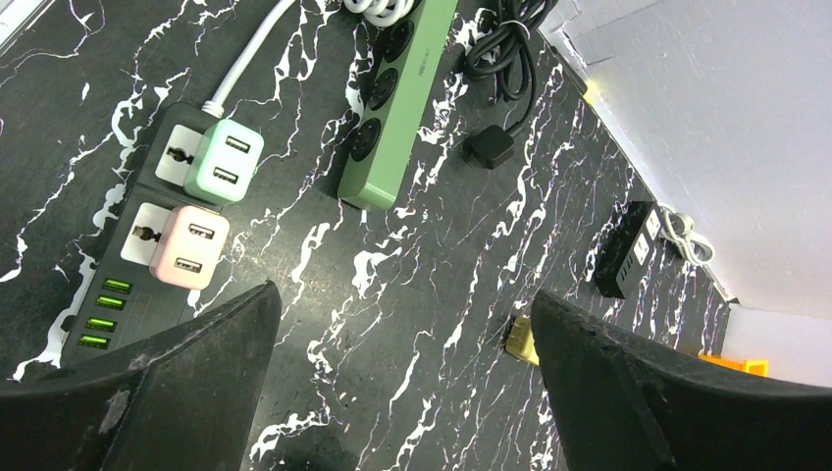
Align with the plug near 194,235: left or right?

left

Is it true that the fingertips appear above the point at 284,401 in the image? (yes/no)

Yes.

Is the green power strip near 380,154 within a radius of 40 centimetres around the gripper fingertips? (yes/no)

Yes.

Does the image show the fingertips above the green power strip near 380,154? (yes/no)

No.

